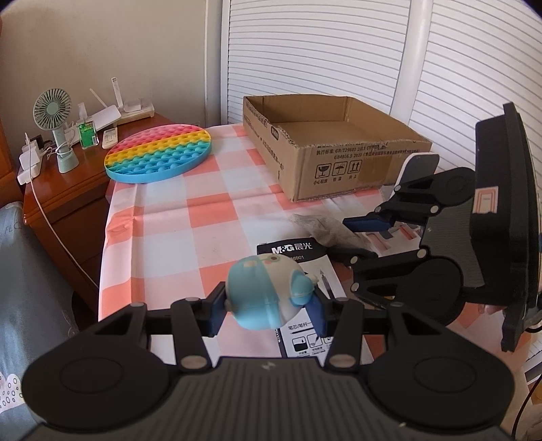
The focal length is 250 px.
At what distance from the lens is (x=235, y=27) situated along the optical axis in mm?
729

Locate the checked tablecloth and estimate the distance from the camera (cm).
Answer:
[203, 221], 28.2 cm

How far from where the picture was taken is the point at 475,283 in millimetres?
104

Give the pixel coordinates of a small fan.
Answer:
[54,112]

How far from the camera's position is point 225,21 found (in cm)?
73.0

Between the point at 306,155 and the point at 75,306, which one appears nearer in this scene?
the point at 306,155

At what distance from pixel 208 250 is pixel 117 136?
1.857 feet

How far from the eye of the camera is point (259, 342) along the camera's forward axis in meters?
0.186

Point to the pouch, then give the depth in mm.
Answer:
[318, 226], 239 mm

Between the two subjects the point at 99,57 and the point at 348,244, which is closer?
the point at 348,244

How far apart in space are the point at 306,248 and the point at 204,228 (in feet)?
0.378

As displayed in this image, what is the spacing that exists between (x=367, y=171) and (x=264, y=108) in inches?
9.86

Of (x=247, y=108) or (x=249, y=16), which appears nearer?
(x=247, y=108)

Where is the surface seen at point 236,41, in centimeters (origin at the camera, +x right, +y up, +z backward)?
(-11.9, 70.9, -76.3)

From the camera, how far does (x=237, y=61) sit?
2.672ft

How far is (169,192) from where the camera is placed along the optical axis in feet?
1.044

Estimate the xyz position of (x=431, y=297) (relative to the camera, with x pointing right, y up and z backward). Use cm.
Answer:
(9.7, -4.1, -12.3)

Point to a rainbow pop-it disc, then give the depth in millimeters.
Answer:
(159, 153), 374 millimeters

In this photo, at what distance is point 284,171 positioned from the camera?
0.305 meters

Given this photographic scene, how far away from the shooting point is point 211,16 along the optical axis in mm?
712

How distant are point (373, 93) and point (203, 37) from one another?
2.328ft
